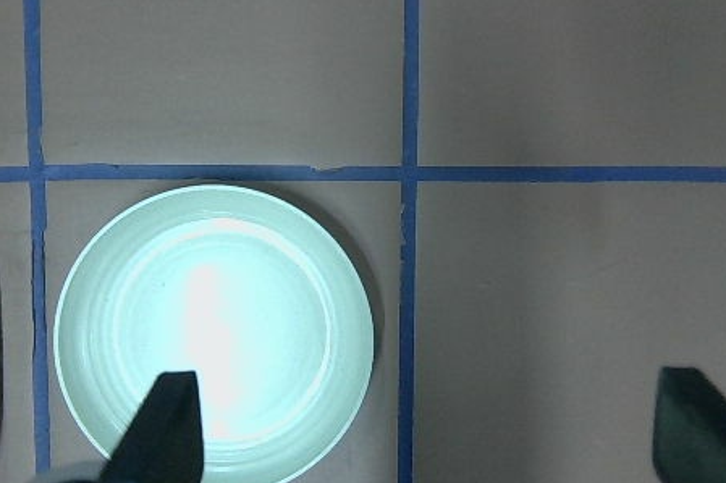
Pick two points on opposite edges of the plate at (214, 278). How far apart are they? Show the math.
Physical span ≈ 19.8 cm
Edges: (70, 273), (361, 401)
Span in the image = sqrt((361 - 70)^2 + (401 - 273)^2) = 318 px
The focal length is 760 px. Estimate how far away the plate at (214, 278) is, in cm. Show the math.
Depth = focal length * physical span / span in the image = 760 * 19.8 / 318 = 47.3 cm
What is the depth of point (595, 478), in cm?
50.6
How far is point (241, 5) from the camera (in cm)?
47.8
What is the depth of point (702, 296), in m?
0.498
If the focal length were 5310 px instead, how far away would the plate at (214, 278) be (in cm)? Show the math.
Depth = focal length * physical span / span in the image = 5310 * 19.8 / 318 = 330.6 cm
